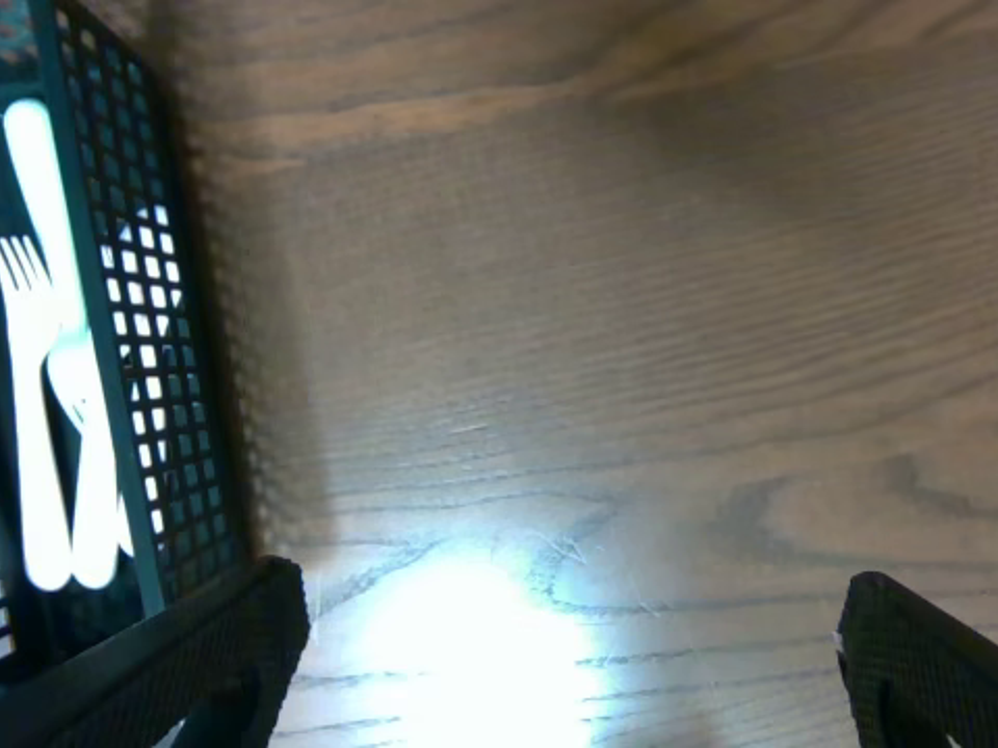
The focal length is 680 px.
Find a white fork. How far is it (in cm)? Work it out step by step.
Position in the image: (21, 273)
Endpoints: (19, 239), (57, 588)
Apparent size = √((57 - 19)² + (588 - 239)²) = 351 px
True size ≈ 15.7 cm
Depth = focal length × true size / apparent size = 680 × 15.7 / 351 = 30.4 cm
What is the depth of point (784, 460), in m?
0.303
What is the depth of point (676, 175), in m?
0.301
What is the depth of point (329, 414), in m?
0.310
